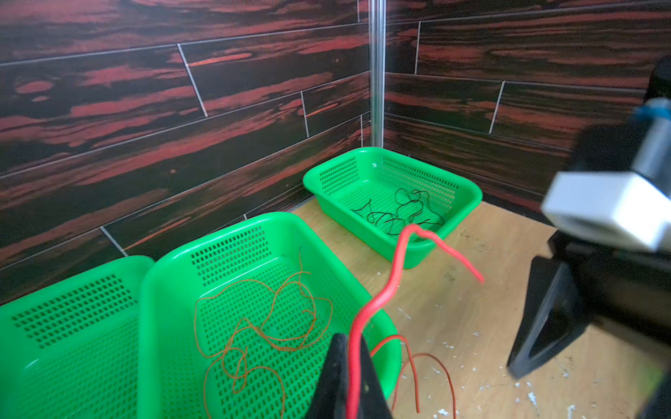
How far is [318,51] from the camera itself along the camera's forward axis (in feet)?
1.85

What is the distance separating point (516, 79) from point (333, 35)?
0.42m

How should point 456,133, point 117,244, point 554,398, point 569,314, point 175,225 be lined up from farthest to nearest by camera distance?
point 456,133
point 175,225
point 117,244
point 554,398
point 569,314

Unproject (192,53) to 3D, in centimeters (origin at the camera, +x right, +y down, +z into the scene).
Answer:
(-25.7, -25.3, 39.8)

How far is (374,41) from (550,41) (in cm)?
39.7

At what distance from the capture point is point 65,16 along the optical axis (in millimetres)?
298

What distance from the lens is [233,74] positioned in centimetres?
45.4

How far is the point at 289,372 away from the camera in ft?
1.10

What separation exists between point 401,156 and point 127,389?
662mm

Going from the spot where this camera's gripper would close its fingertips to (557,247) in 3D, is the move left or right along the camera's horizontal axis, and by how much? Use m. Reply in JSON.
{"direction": "right", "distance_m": 0.161}

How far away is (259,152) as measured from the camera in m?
0.55

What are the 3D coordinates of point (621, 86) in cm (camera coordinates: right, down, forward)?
(47.6, -20.3, 40.1)

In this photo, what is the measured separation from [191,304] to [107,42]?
38.7 cm

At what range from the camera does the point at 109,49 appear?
333mm

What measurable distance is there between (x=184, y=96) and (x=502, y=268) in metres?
0.66

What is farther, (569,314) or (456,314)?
(456,314)

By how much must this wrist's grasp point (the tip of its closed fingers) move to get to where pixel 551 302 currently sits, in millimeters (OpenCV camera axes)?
(139, 7, 62)

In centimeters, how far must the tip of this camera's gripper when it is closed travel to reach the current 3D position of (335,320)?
30.8

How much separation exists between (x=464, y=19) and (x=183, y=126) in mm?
613

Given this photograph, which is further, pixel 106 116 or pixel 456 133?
pixel 456 133

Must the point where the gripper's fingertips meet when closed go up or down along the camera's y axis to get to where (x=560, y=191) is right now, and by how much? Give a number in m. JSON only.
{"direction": "up", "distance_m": 0.060}

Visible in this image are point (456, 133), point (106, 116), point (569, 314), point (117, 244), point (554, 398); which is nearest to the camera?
point (569, 314)

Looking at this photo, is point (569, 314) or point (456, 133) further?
point (456, 133)

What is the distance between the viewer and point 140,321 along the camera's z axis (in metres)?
0.30

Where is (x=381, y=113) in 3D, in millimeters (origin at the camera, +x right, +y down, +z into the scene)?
(123, -299, 759)

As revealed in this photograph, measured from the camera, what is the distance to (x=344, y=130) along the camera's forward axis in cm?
72.8

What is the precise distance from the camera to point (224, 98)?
0.46m
